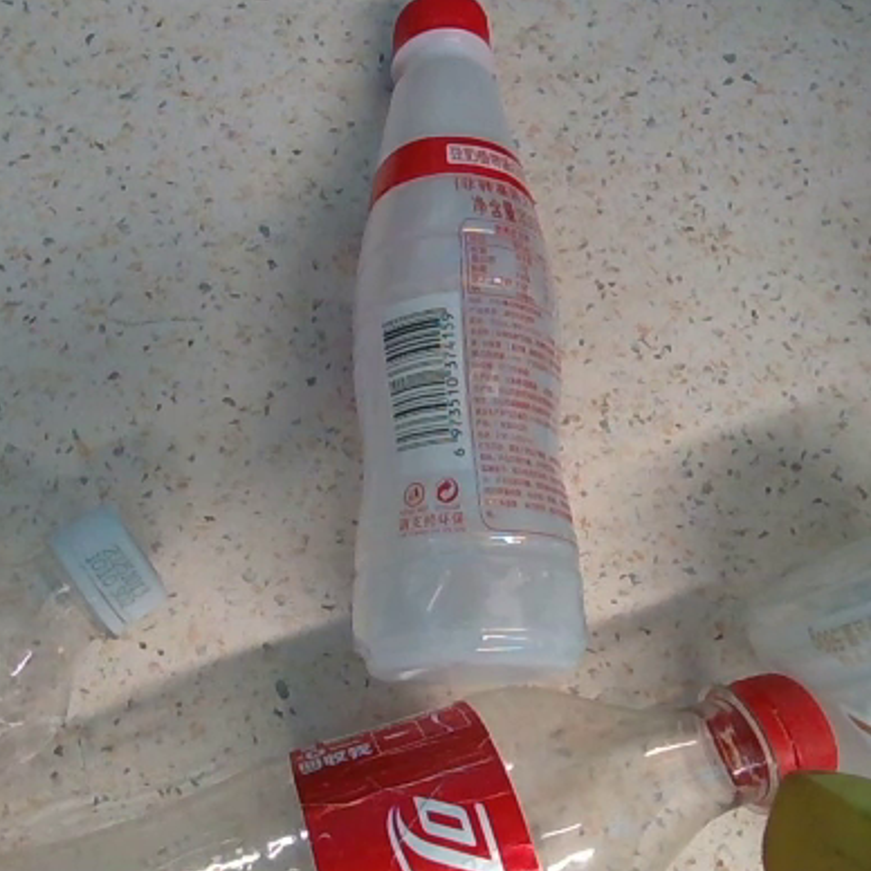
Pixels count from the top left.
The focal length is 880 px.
(1) In a coordinate system for this image where y increases upward, would the red cap at <432, 12> get a lower y value than the white bottle at <465, 562>?
Solution: no
(2) A curtain is raised over the photo from its bottom edge. Which of the red cap at <432, 12> or the white bottle at <465, 562> gets covered first?
Solution: the white bottle
